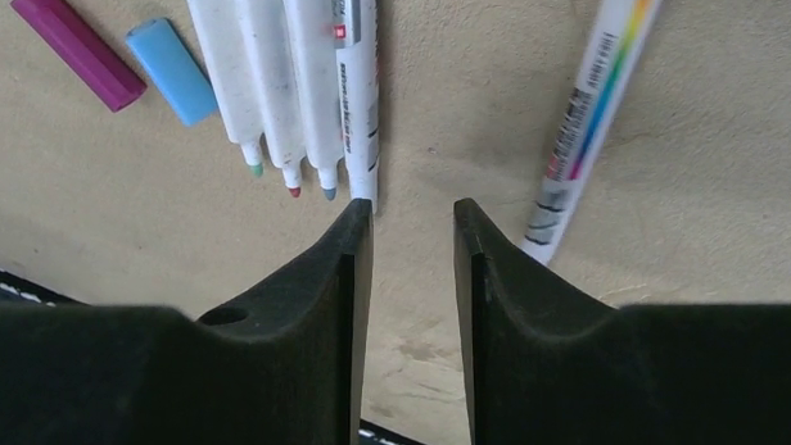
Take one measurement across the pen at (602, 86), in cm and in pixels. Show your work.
Real span ≈ 1.1 cm
Opposite edges: (577, 76), (622, 94)
Apparent span = √((622 − 577)² + (94 − 76)²) = 48 px
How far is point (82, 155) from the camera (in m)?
0.215
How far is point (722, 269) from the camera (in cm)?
15.8
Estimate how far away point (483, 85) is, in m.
0.139
